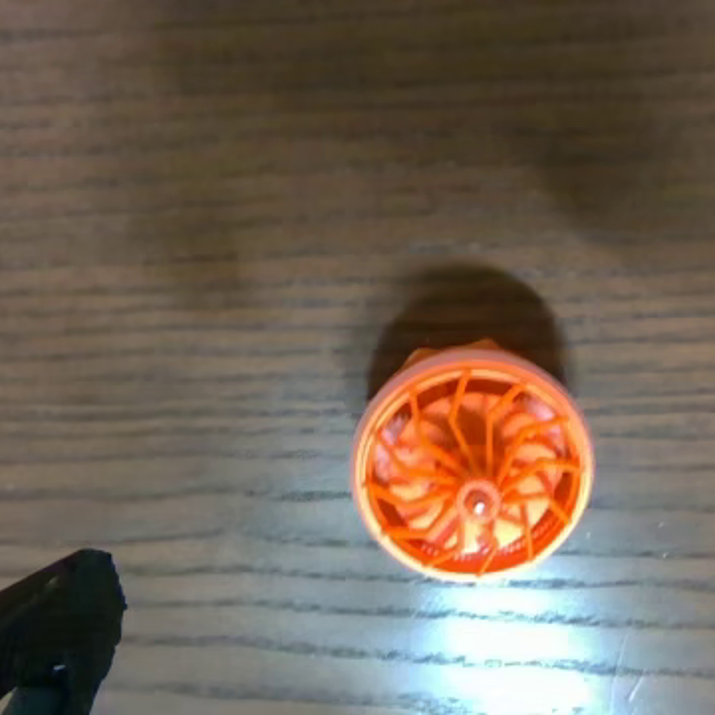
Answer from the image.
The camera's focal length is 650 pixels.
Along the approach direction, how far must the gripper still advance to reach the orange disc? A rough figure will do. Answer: 42 millimetres along the approach axis.
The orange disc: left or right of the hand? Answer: Looks like right.
